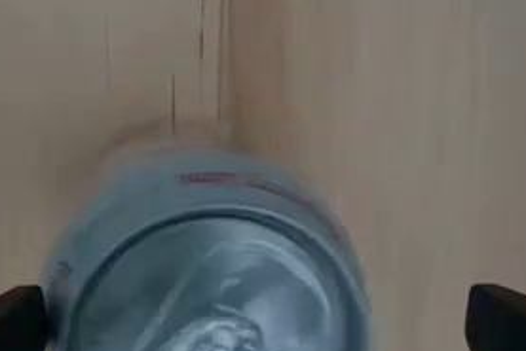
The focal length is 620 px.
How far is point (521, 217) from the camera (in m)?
0.24
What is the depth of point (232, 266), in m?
0.10
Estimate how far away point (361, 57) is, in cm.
22.2
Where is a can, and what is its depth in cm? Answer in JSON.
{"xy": [204, 279], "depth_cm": 10.4}
